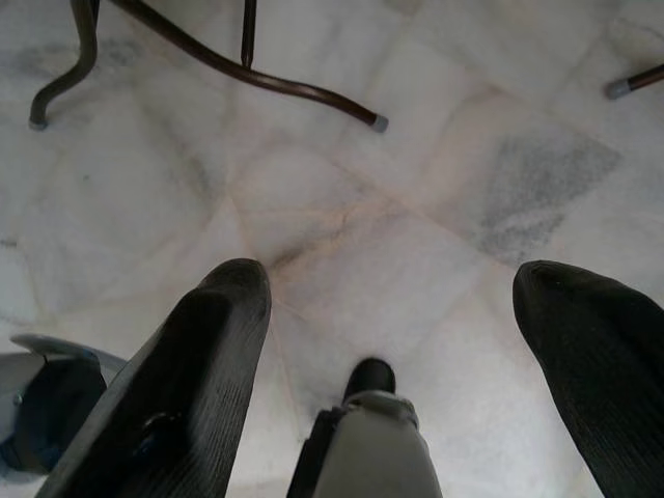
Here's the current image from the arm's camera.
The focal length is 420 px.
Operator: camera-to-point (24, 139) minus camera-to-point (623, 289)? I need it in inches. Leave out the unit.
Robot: 29.3
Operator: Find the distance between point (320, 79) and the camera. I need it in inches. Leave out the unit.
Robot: 28.9
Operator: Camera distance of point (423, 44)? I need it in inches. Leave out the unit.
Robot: 28.6
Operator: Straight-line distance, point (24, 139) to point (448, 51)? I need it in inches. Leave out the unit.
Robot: 32.2
